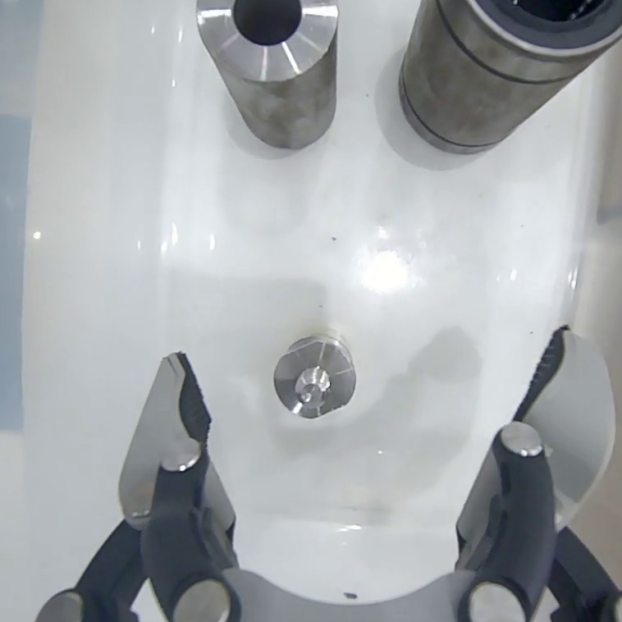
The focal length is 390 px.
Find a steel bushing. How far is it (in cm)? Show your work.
Pixel: (269, 78)
Edges: (219, 73), (338, 12)
Size in the image = √((338 − 219)² + (73 − 12)²) = 134 px
Actual size ≈ 3.6 cm
Depth = focal length × actual size / size in the image = 390 × 3.6 / 134 = 10.5 cm
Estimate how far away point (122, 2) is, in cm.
14.0
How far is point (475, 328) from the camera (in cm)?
16.8
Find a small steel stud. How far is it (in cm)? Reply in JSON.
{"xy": [314, 388], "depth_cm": 12.3}
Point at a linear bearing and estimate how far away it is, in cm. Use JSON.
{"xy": [522, 33], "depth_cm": 8.6}
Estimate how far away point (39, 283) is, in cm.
15.3
